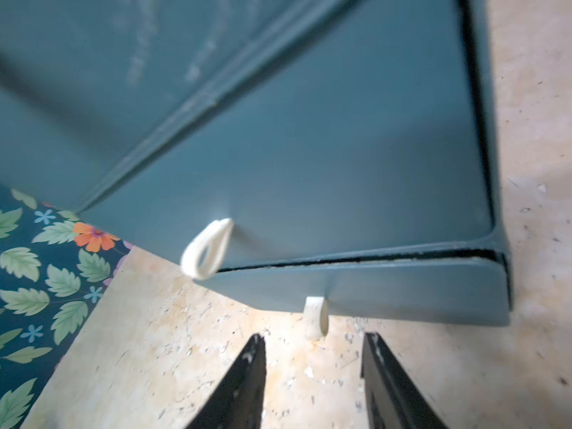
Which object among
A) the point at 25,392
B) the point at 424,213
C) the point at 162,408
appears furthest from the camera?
the point at 25,392

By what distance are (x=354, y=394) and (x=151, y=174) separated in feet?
0.498

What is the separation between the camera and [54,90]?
62mm

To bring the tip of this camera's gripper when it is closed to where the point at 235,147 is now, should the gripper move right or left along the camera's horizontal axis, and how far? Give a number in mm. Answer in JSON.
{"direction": "left", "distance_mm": 21}

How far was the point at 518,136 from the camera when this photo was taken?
0.151 metres

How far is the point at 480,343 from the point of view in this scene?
11.5 centimetres

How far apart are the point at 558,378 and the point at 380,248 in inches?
3.80

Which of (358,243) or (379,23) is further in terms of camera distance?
(358,243)

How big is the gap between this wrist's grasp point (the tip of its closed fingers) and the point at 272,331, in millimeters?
118

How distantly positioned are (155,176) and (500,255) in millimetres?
113

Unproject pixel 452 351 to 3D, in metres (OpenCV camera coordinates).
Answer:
(0.088, 0.067, 0.121)

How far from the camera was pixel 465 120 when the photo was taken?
42 mm

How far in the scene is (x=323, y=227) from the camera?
8.1 cm

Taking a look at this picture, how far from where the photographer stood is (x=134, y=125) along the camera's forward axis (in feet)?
0.209

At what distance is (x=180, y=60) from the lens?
0.156 feet

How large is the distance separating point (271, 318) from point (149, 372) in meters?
0.184

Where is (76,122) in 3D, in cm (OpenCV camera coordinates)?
(-5.6, -2.3, 6.9)

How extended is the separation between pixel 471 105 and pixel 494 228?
0.040 m

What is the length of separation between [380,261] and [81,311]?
2.315ft

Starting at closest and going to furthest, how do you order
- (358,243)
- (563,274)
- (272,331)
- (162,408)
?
(358,243)
(563,274)
(272,331)
(162,408)

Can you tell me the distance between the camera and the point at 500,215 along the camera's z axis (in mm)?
60

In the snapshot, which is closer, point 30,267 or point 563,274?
point 563,274

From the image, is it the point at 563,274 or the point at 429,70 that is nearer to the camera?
the point at 429,70

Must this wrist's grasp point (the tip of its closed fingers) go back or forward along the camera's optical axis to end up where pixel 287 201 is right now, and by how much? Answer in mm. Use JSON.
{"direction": "back", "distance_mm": 23}

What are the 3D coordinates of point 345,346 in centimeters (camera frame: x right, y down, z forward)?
(4.0, 8.1, 15.8)

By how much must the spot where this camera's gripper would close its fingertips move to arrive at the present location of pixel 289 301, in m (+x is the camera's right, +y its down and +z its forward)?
(-0.005, 0.008, 0.076)

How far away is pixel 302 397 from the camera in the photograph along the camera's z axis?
160mm
